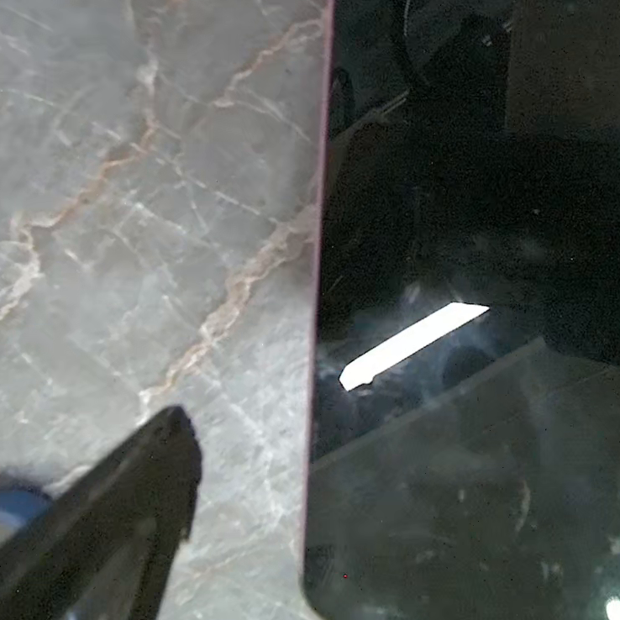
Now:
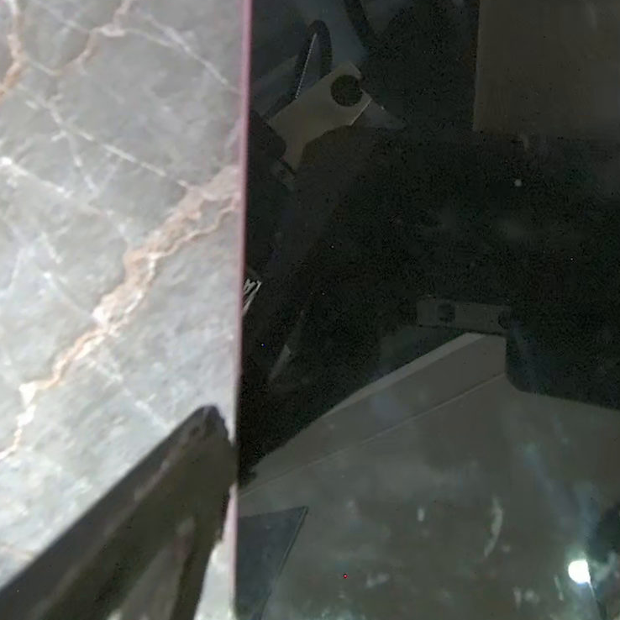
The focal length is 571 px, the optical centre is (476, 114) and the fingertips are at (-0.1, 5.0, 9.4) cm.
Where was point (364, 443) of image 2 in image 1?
[413, 432]
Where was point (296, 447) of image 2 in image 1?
[358, 436]
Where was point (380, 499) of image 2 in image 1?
[428, 481]
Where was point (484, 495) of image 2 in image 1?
[515, 477]
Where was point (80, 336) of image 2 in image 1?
[189, 348]
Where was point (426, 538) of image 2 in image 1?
[467, 517]
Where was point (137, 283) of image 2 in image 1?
[235, 303]
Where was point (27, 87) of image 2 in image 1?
[157, 148]
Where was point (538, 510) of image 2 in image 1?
[562, 490]
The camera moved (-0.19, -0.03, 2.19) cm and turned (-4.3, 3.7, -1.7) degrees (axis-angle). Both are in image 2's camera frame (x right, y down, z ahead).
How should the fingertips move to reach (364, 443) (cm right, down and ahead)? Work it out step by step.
Match in image 1: (413, 432)
Lens distortion: small
Corrected for the turn = (413, 432) rotated by (4.3, -3.7, 1.7) degrees = (370, 378)
Disparity in y = 378 − 443 = -65 px
Pixels from centre = 378 − 114 = 264 px
Depth = (focal length × move down − pixels from centre × move ahead) / disparity = (571 × (-0.03) − 264 × 2.19) / (-65) = (-17.13 − 578.16) / (-65) = -595.29 / (-65) = 9.2 cm
Right of the camera ≈ -1.8 cm
Down from the camera ≈ 5.0 cm
Offset = (right, down, depth) − fingertips = (-1.8, 5.0, 9.2) − (-0.1, 5.0, 9.4) = (-1.7, 0.0, -0.2) cm
Between the fingers? yes
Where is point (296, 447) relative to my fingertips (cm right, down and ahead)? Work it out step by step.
Match in image 1: (358, 436)
Lens distortion: small
Corrected for the turn = (358, 436) rotated by (4.3, -3.7, 1.7) degrees = (316, 382)
Disparity in y = 382 − 447 = -65 px
Pixels from centre = 382 − 114 = 268 px
Depth = (focal length × move down − pixels from centre × move ahead) / disparity = (571 × (-0.03) − 268 × 2.19) / (-65) = (-17.13 − 586.92) / (-65) = -604.05 / (-65) = 9.3 cm
Right of the camera ≈ -3.0 cm
Down from the camera ≈ 5.1 cm
Offset = (right, down, depth) − fingertips = (-3.0, 5.1, 9.3) − (-0.1, 5.0, 9.4) = (-2.9, 0.1, -0.1) cm
Between the fingers? maybe
